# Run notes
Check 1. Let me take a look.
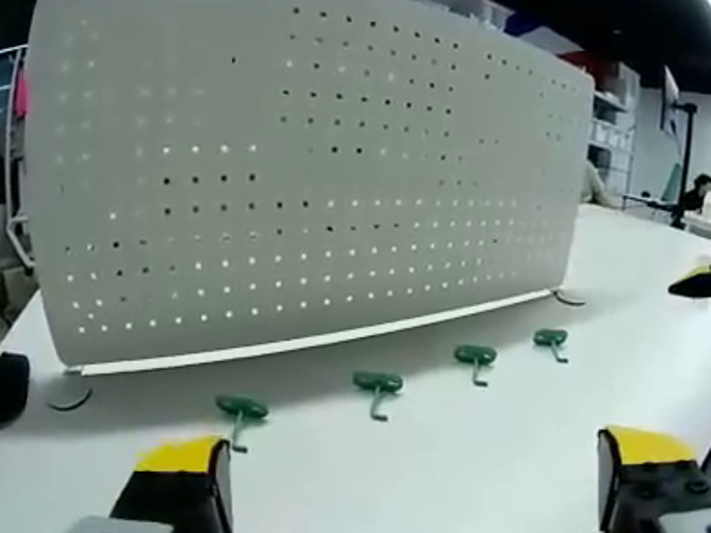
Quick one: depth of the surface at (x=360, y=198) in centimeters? 38.0 cm
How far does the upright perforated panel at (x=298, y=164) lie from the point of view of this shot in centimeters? 34.1 cm
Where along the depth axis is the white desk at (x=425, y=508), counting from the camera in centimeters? 21.5 cm
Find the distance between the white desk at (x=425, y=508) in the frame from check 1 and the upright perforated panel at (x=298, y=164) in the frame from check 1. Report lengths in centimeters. 29.9 cm
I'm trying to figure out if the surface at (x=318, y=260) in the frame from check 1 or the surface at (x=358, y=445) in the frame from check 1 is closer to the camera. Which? the surface at (x=358, y=445) in the frame from check 1
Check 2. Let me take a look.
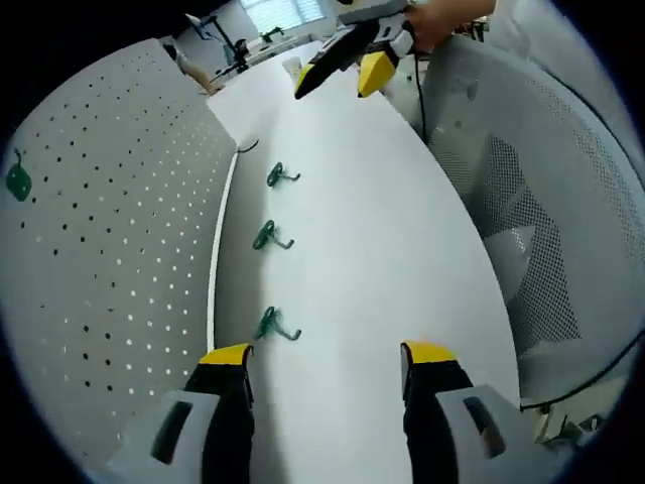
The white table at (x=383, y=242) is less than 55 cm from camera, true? yes
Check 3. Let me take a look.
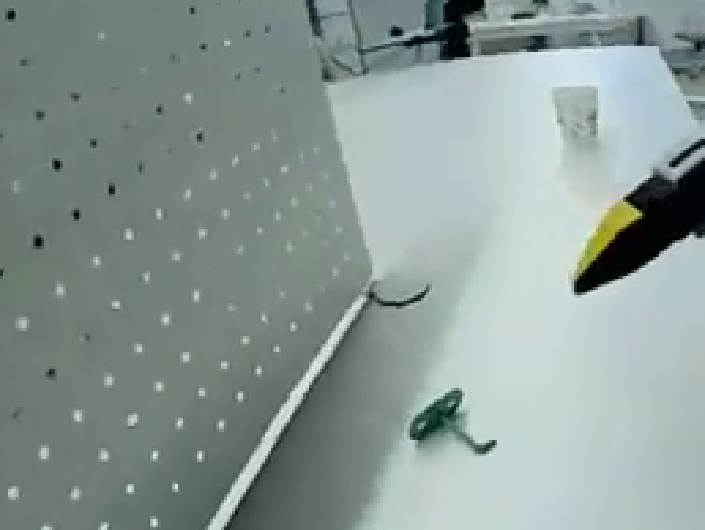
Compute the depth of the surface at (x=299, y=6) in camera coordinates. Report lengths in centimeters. 43.2 cm
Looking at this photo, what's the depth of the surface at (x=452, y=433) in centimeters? 34.6 cm
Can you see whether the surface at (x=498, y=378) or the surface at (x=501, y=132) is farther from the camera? the surface at (x=501, y=132)
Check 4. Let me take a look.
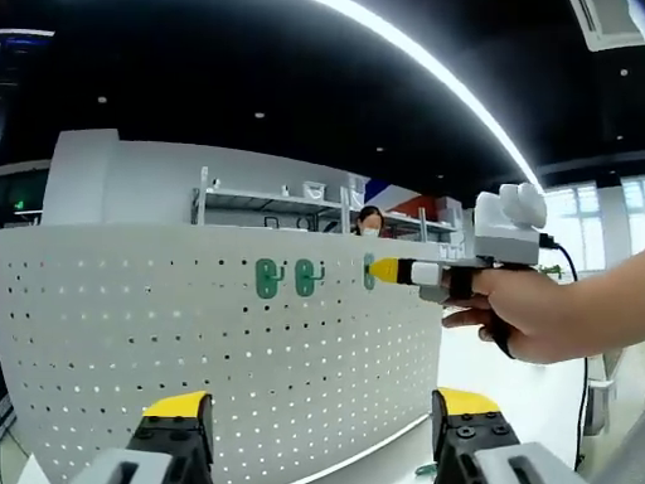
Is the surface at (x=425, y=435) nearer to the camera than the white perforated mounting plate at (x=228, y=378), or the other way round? the white perforated mounting plate at (x=228, y=378)
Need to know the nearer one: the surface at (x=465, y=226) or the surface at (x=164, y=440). the surface at (x=164, y=440)
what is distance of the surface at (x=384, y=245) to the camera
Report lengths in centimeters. 41.1 cm
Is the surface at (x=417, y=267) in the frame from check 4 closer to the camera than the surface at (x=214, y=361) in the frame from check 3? yes
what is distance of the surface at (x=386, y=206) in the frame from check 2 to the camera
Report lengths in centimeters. 24.7 cm
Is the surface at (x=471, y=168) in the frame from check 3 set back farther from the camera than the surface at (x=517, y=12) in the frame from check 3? no
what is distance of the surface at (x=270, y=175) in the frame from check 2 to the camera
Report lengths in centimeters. 32.2 cm
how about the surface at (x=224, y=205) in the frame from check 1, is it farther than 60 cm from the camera no
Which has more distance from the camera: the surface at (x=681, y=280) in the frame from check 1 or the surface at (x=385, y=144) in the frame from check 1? the surface at (x=385, y=144) in the frame from check 1
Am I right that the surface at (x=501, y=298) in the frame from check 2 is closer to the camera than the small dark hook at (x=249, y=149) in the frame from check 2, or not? yes
